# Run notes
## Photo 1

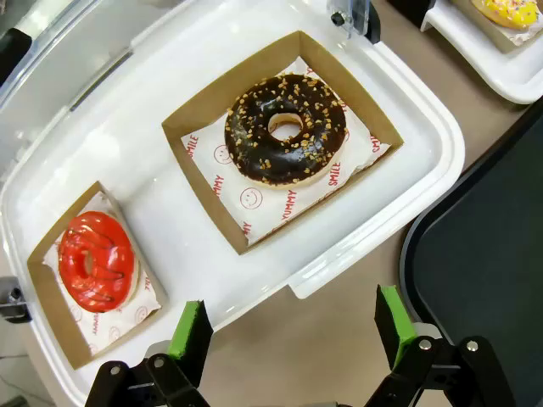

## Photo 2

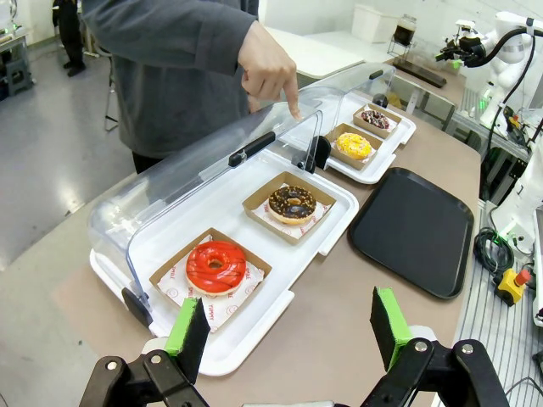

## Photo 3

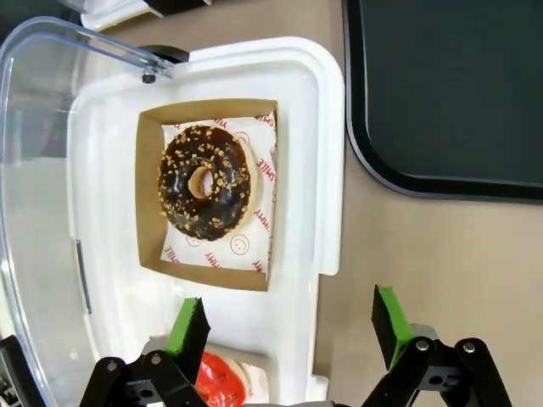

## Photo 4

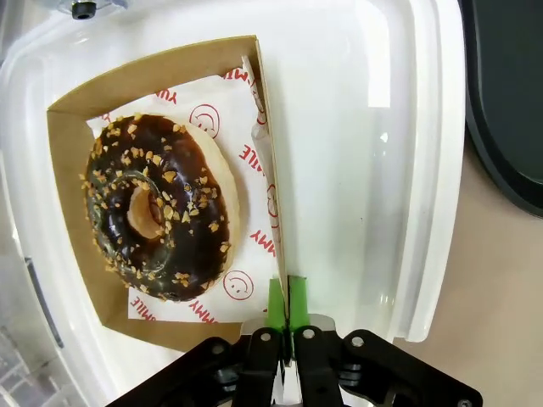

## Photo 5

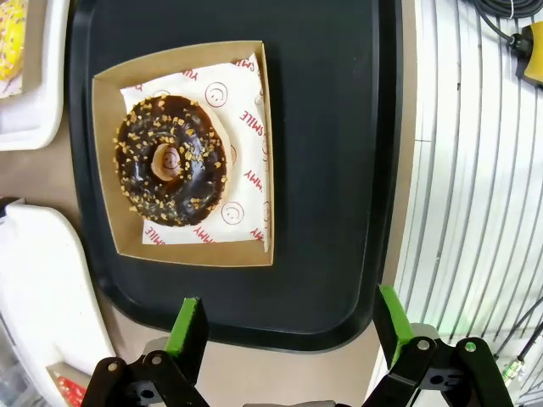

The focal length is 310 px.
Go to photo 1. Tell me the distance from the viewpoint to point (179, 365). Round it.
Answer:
Around 10 cm
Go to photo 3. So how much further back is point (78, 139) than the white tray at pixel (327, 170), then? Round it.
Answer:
Around 9 cm
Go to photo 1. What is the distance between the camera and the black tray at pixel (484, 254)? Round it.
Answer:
Around 21 cm
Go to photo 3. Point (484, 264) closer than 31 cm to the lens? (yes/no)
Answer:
Yes
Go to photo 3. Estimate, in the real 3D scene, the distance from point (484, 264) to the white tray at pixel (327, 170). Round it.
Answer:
Around 15 cm
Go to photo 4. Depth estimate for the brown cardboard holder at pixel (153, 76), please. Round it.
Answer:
Around 13 cm
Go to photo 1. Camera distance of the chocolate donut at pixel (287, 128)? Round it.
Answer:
Around 25 cm
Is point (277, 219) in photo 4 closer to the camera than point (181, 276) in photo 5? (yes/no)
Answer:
Yes
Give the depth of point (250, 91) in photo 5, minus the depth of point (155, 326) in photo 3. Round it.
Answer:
-12 cm
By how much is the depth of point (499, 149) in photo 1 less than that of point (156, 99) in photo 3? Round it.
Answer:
7 cm
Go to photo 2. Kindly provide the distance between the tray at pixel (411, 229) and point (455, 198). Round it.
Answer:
Around 22 cm
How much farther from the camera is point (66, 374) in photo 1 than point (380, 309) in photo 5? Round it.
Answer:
11 cm
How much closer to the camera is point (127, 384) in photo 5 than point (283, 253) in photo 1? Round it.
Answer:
15 cm
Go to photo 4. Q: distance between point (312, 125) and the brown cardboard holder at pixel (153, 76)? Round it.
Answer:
Around 8 cm
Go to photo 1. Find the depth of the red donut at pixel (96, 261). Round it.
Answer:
Around 23 cm
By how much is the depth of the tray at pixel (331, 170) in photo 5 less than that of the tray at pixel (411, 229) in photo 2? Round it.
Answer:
41 cm
